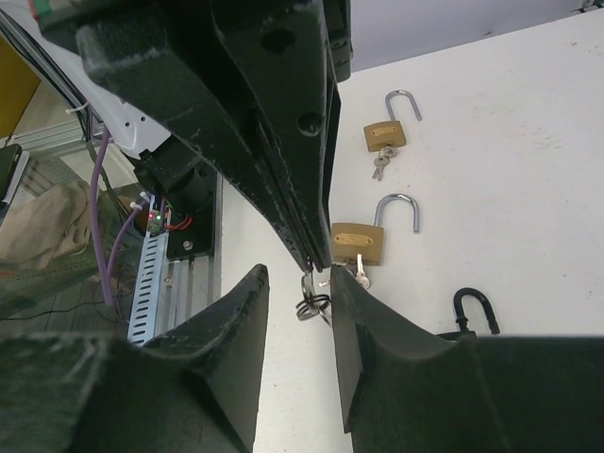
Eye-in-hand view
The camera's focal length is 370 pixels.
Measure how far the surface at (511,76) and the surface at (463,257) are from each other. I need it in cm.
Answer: 34.7 cm.
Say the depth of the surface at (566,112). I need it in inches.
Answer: 20.4 in.
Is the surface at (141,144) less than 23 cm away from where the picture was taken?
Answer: No.
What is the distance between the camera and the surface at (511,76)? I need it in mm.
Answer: 582 mm.
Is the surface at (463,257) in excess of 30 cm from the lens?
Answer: Yes.
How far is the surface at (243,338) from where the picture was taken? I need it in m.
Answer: 0.084 m.
